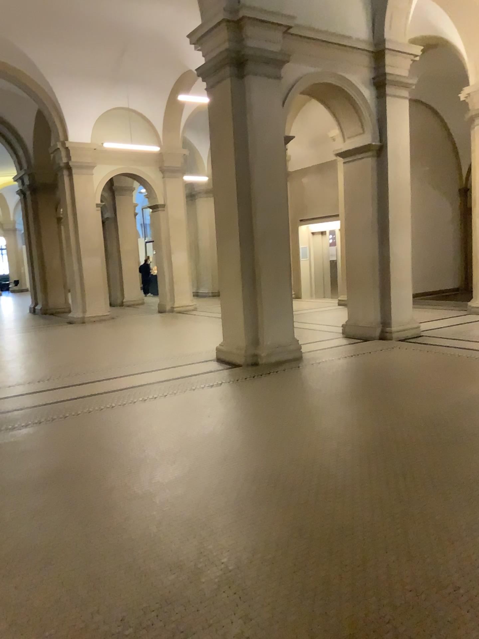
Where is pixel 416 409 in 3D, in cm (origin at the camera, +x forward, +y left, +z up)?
(474, -159, -87)

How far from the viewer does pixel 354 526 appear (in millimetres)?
2943

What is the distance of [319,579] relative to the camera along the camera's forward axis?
2.50 meters

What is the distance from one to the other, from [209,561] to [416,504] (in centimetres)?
130

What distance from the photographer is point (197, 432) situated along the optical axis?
4.64 meters

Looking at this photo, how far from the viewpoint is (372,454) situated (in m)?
3.90

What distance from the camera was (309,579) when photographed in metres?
2.50

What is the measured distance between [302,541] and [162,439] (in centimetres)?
195

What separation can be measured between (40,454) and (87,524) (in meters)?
1.41

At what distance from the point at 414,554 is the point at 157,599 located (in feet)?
4.19

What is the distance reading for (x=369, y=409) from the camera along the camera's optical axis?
4852 millimetres

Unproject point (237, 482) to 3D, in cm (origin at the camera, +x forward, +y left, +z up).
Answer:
(359, 1, -115)

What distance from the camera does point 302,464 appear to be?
12.5ft

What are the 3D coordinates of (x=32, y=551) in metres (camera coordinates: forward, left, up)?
(2.88, 1.12, -1.30)

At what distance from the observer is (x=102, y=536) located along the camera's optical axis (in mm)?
2988

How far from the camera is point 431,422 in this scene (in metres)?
4.43
